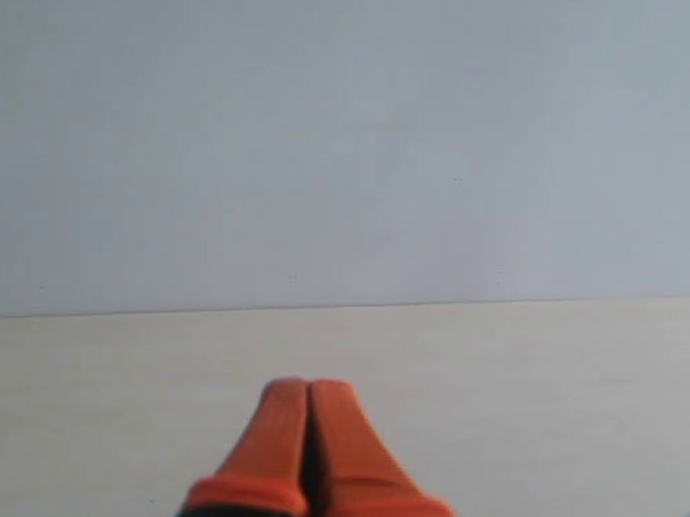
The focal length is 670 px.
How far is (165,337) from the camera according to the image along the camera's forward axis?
659mm

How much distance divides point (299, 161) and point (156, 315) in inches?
8.67

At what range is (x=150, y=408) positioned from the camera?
58.0 centimetres

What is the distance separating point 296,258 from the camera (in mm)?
698

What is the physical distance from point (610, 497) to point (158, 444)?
386 millimetres

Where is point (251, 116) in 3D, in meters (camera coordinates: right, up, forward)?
(-0.083, 0.126, 0.593)

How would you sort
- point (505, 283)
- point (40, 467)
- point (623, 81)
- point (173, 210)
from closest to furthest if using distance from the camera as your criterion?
point (40, 467) → point (173, 210) → point (623, 81) → point (505, 283)

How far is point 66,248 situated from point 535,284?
0.53 m

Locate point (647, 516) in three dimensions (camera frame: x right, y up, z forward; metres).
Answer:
(0.252, -0.216, 0.586)

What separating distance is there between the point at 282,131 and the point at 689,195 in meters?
0.49

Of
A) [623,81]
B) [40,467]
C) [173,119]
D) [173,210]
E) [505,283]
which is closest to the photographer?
[40,467]

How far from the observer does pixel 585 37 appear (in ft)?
2.10

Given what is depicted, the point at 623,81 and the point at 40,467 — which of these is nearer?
the point at 40,467

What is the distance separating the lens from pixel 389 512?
7.8 centimetres

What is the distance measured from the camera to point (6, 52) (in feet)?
1.67

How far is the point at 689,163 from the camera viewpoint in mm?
771

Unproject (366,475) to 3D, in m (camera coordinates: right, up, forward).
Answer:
(0.003, -0.027, 0.085)

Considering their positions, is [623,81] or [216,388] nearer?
[216,388]

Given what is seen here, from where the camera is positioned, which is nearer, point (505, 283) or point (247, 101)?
point (247, 101)

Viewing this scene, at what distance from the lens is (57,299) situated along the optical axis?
25.42 inches

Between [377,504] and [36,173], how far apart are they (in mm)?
568

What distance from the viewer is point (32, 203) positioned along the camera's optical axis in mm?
582

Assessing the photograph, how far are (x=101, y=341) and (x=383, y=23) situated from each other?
39.3 cm
